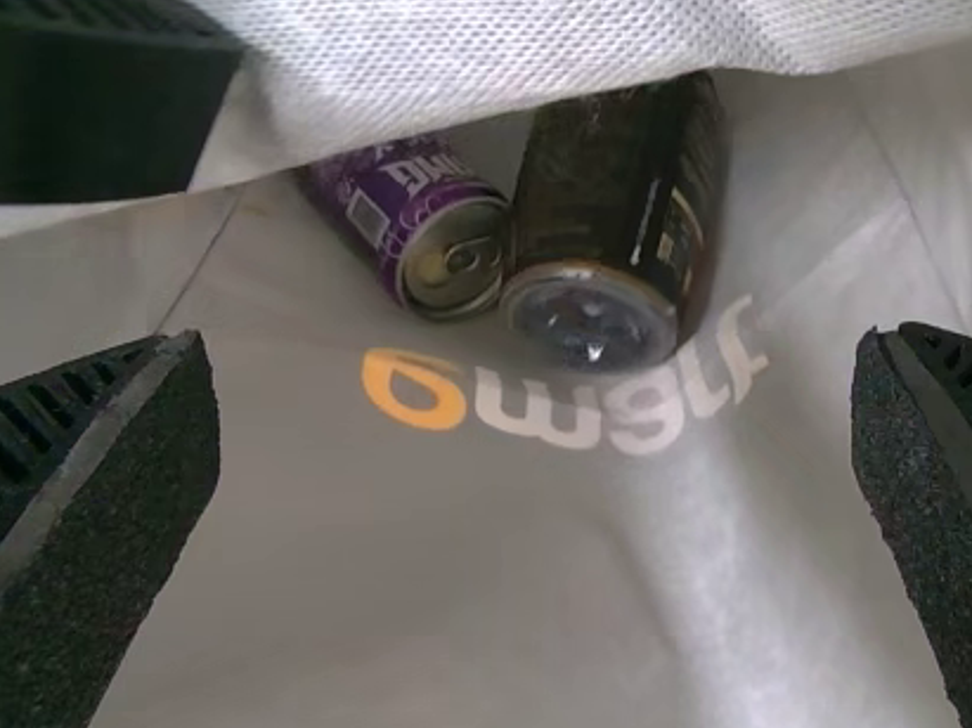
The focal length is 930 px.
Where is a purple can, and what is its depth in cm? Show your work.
Position in the image: (403, 199)
Edges: (370, 260), (473, 173)
Size in the image = √((473 − 370)² + (260 − 173)²) = 135 px
True size ≈ 4.8 cm
Depth = focal length × true size ÷ size in the image = 930 × 4.8 ÷ 135 = 33.1 cm
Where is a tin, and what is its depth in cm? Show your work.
Position in the image: (625, 166)
Edges: (513, 204), (715, 230)
Size in the image = √((715 − 513)² + (230 − 204)²) = 204 px
True size ≈ 7.1 cm
Depth = focal length × true size ÷ size in the image = 930 × 7.1 ÷ 204 = 32.4 cm
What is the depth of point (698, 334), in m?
0.33
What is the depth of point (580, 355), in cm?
33.0
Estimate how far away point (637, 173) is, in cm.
31.5
